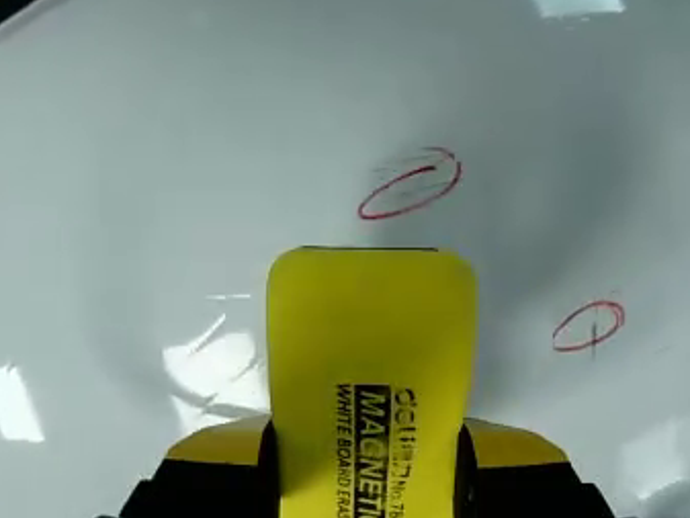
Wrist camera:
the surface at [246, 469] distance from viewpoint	0.078 meters.
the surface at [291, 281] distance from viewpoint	0.094 meters.
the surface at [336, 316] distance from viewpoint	0.093 meters.
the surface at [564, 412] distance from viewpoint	0.173 meters.
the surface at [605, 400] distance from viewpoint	0.171 meters.
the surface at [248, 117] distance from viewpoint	0.173 meters.
